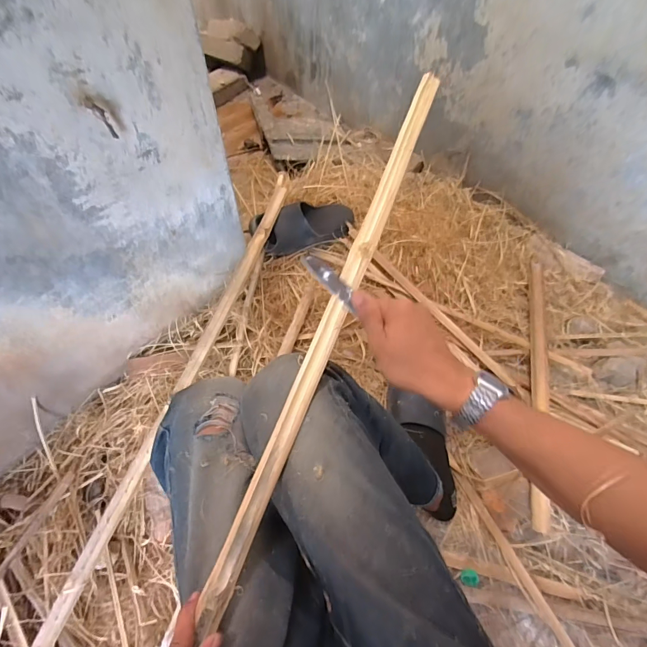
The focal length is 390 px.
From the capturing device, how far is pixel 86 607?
677 millimetres

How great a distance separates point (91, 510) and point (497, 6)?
141.7 centimetres

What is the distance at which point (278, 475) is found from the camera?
0.375m

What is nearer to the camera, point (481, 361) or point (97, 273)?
point (97, 273)

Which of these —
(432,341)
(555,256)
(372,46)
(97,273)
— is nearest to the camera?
(432,341)

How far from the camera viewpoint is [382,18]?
3.756 feet

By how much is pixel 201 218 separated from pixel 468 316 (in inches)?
25.82

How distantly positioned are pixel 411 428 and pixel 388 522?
442 mm

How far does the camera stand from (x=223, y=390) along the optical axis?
466 millimetres

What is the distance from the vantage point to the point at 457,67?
106.5 cm

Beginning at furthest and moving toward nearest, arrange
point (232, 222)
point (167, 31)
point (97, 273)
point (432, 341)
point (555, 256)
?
point (555, 256) → point (232, 222) → point (97, 273) → point (167, 31) → point (432, 341)

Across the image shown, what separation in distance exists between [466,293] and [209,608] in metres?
0.888

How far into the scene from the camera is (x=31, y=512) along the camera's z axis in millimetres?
749

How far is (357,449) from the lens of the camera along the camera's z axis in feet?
1.282

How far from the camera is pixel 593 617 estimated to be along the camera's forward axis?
663 millimetres

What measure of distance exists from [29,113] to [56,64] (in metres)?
0.067

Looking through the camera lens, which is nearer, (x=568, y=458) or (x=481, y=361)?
(x=568, y=458)

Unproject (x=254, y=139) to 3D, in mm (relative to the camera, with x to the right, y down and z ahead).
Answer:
(-237, -629, 1378)

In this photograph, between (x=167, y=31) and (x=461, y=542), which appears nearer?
(x=167, y=31)

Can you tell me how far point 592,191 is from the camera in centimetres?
98.5

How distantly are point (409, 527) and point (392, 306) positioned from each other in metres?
0.225

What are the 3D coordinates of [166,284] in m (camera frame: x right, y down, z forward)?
(-0.337, -0.080, 0.834)

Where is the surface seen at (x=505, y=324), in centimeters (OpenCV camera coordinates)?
(45.3, 0.5, 96.6)
